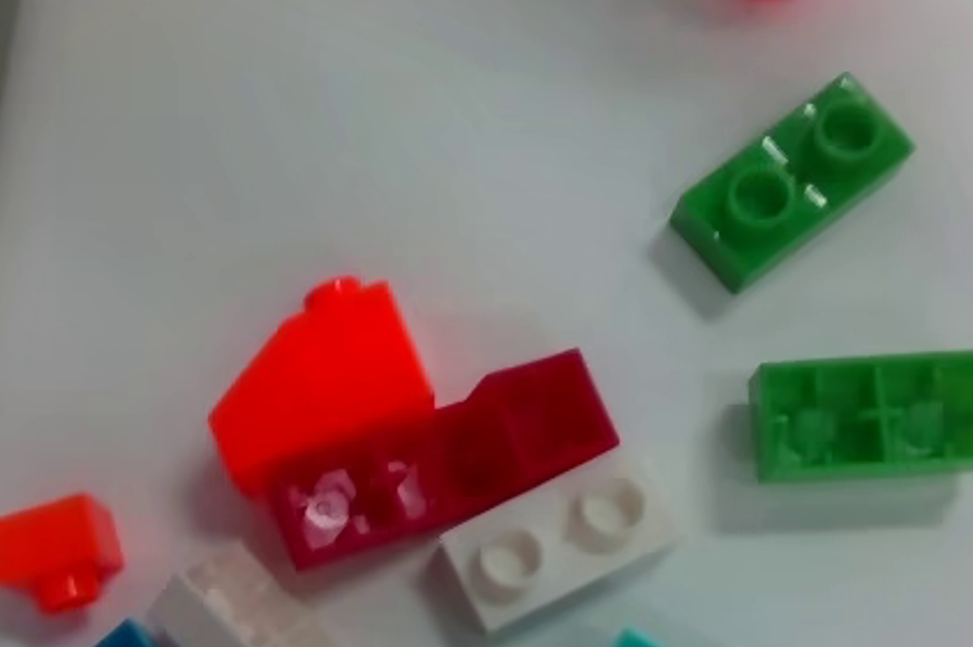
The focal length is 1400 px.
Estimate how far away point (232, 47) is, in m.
0.223
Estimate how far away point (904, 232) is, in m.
0.207
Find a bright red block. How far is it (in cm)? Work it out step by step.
Location: (56, 548)
Edge pixels: (41, 507), (71, 609)
Apparent span = sqrt((71 - 41)**2 + (609 - 507)**2) = 106 px
Physical span ~ 1.5 cm
Distance from the camera = focal length * physical span / apparent span = 1400 * 1.5 / 106 = 19.8 cm
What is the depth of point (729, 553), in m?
0.201
